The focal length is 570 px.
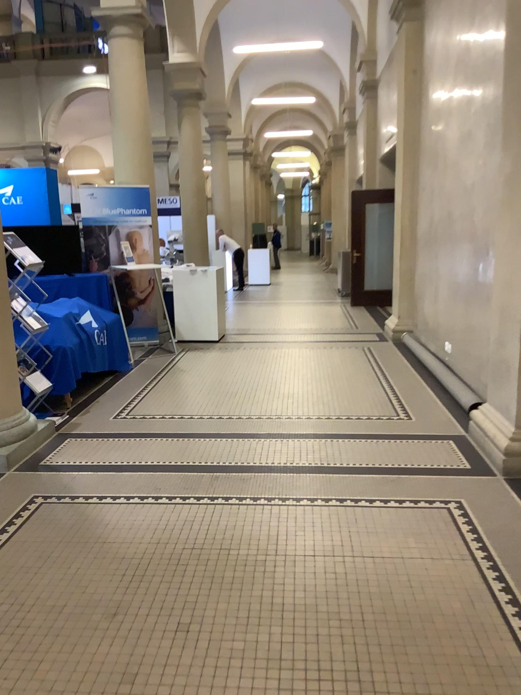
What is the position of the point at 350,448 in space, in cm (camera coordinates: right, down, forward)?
(61, 73, 385)

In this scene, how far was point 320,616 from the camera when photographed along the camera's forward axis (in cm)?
219

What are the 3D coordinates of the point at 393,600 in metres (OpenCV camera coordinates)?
(0.53, 1.03, 2.28)

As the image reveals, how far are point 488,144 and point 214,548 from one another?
3.61 meters

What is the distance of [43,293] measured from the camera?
468cm

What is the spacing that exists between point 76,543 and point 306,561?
3.61 ft

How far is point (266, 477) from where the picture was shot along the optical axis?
136 inches

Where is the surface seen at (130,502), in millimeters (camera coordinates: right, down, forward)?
(-710, 892, 3154)

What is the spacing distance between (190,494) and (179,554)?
627 millimetres

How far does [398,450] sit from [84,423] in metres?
2.35

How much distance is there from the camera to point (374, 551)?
2623 millimetres

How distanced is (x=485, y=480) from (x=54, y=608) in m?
2.38

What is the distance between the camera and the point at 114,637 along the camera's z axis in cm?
211

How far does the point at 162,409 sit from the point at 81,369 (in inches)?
34.0

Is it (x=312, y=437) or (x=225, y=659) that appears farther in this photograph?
(x=312, y=437)

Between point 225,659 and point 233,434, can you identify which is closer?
point 225,659

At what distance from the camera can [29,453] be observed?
3.82 metres

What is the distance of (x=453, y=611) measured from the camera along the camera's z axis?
221 cm

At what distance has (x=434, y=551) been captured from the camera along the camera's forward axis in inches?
103

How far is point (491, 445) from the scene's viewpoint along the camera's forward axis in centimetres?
376
